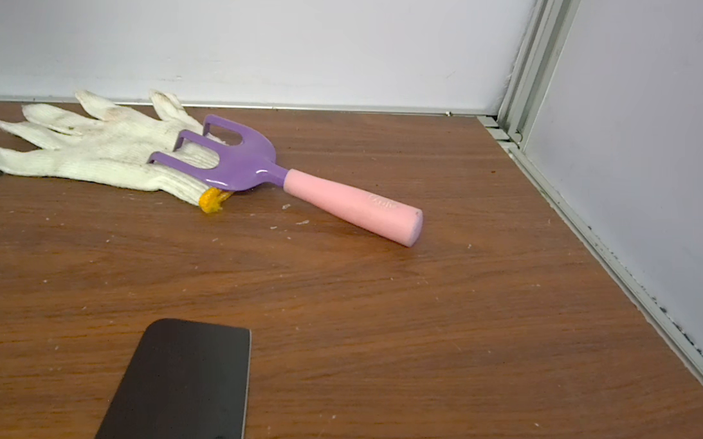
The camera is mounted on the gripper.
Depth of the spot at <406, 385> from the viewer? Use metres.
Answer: 0.234 m
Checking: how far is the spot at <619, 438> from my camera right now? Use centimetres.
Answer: 23.4 cm
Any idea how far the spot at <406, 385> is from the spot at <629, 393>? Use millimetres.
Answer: 127 mm
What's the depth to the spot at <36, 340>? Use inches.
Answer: 8.4 in
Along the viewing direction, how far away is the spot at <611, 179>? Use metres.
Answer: 0.446 m
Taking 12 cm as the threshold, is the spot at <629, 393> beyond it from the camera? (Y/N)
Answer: Y
